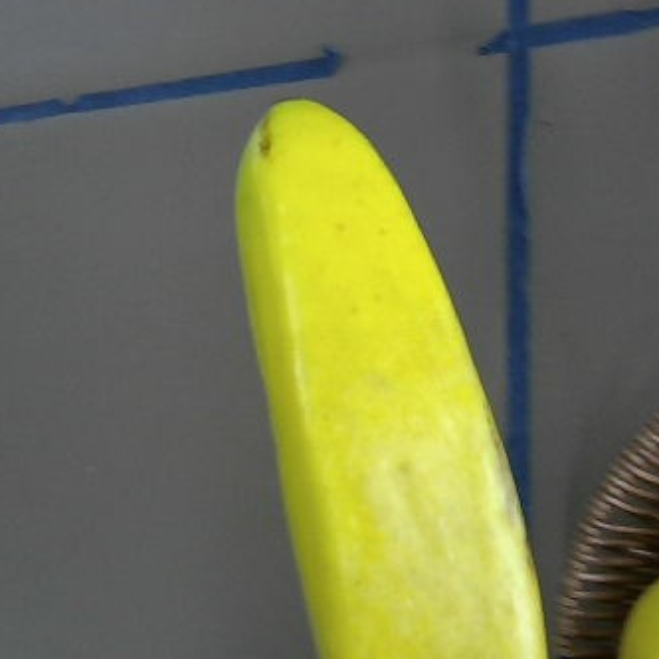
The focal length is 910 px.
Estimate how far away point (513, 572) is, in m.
0.130
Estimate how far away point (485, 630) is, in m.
0.127
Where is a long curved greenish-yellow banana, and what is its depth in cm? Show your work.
Location: (402, 503)
Endpoints: (275, 442), (484, 395)
Size in pixels = sqrt((484 - 275)**2 + (442 - 395)**2) = 214 px
Physical size ~ 3.3 cm
Distance from the camera = focal length * physical size / size in pixels = 910 * 3.3 / 214 = 14.0 cm
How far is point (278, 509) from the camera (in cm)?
42.3
